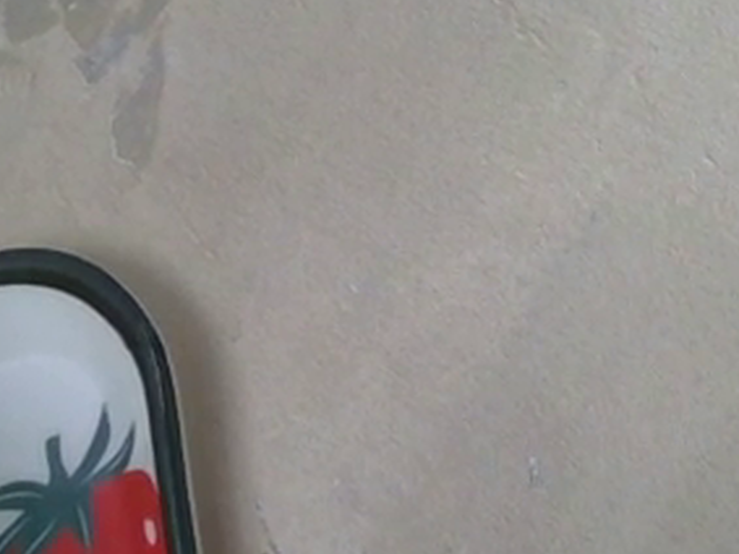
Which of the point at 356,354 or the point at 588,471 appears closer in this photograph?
the point at 588,471

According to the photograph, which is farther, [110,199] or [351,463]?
[110,199]

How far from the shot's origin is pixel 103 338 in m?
0.259

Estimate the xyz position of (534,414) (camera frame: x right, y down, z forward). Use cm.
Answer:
(3.5, 2.9, 23.7)

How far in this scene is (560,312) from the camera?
242 millimetres

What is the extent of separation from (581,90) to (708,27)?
3.0cm

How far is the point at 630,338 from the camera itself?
0.776 feet

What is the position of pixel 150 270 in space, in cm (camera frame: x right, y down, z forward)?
(-5.3, -0.1, 27.5)

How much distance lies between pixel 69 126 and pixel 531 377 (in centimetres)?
13.8

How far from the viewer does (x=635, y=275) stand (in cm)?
24.0

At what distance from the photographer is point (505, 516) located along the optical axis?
0.764 feet

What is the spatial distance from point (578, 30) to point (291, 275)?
8.5 cm

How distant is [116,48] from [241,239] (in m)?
0.066

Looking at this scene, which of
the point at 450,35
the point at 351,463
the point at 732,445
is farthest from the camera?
the point at 450,35

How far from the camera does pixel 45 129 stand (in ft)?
0.972

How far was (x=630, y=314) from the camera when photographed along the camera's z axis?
0.780 feet

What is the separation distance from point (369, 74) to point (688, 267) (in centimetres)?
8.8

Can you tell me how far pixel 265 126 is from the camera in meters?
0.277

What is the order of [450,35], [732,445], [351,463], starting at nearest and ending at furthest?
[732,445], [351,463], [450,35]

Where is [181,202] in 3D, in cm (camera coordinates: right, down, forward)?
(-4.6, -1.7, 27.8)

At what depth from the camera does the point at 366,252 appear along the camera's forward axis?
0.853 feet
